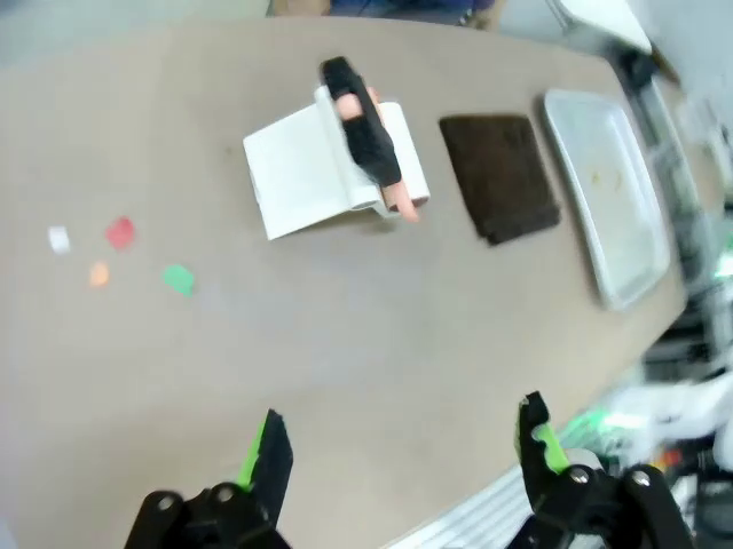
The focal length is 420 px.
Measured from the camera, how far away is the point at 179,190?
1.116 ft

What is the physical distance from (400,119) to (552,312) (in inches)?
13.24

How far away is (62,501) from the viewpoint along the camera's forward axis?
0.249 meters

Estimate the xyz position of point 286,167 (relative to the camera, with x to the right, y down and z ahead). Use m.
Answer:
(-0.071, -0.101, 0.356)

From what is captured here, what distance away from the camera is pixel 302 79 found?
410 mm

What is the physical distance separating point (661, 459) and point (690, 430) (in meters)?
0.207

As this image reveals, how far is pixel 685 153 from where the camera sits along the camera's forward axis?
1.387 meters

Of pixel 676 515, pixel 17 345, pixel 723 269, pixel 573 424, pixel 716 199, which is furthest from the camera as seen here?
pixel 716 199

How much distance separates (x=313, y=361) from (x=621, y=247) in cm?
58.8

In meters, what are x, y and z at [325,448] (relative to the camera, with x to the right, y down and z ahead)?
(-0.039, 0.159, 0.368)

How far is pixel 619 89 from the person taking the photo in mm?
765

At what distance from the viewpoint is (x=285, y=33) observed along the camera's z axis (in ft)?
1.335

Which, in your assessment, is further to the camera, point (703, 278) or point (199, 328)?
point (703, 278)

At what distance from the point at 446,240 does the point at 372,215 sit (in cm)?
9.5

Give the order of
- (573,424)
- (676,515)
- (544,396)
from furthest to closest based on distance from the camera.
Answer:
1. (573,424)
2. (544,396)
3. (676,515)

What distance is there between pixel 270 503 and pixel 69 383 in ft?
0.913

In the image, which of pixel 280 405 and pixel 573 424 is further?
pixel 573 424

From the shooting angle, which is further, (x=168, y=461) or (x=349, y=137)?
(x=168, y=461)

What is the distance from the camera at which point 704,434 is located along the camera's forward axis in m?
0.598

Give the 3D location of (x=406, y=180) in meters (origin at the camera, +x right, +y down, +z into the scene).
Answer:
(0.036, -0.094, 0.379)

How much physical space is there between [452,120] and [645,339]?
55.4 centimetres

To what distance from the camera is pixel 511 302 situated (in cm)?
49.9

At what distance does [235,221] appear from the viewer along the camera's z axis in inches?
14.21
